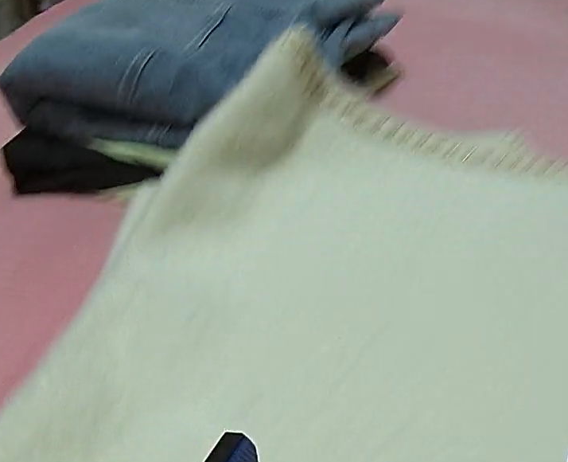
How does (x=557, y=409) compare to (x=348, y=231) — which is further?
(x=348, y=231)

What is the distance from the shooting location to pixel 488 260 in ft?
0.767

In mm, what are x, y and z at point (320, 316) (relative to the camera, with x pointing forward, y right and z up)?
(217, 16, -38)

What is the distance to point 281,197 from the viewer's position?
0.934ft

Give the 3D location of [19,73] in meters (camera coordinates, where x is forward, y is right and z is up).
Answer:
(0.328, -0.211, 0.126)

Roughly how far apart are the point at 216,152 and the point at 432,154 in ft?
0.449

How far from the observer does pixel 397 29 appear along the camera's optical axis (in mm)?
606

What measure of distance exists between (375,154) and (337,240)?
0.073m

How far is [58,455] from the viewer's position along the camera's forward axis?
0.523 feet

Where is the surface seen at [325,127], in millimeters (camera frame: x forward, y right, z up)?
(297, 24, 63)

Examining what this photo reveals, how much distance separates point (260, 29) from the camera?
38.9 cm

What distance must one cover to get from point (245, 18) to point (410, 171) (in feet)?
0.739

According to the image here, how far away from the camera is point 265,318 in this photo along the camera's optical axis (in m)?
0.217

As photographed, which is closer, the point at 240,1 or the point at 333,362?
the point at 333,362

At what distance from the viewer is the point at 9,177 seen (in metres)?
0.378

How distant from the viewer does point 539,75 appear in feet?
1.551

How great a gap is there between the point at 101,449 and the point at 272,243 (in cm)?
13.8

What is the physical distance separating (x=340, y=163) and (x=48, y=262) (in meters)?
0.201

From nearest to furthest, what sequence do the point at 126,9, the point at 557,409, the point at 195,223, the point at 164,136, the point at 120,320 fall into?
the point at 557,409, the point at 120,320, the point at 195,223, the point at 164,136, the point at 126,9

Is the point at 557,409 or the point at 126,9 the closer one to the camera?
the point at 557,409

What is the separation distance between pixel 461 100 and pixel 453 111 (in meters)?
0.029

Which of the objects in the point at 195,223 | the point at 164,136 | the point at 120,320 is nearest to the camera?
the point at 120,320

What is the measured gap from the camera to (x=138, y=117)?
32.9cm
